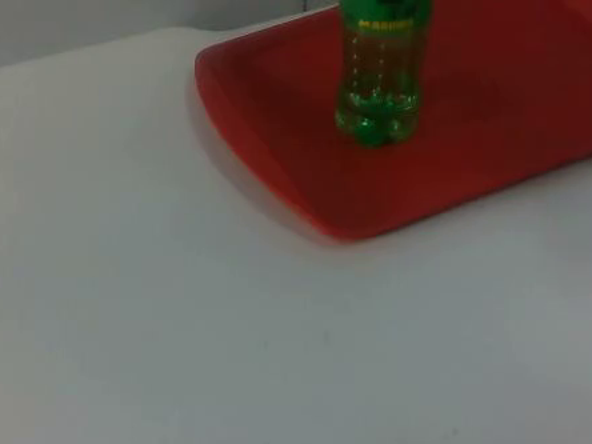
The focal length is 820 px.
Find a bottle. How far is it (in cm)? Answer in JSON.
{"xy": [384, 30], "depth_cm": 53.7}
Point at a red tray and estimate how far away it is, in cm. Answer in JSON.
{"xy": [536, 86], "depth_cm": 65.2}
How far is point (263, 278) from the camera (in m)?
0.542
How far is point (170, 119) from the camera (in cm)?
66.1
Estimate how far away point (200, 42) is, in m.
0.733
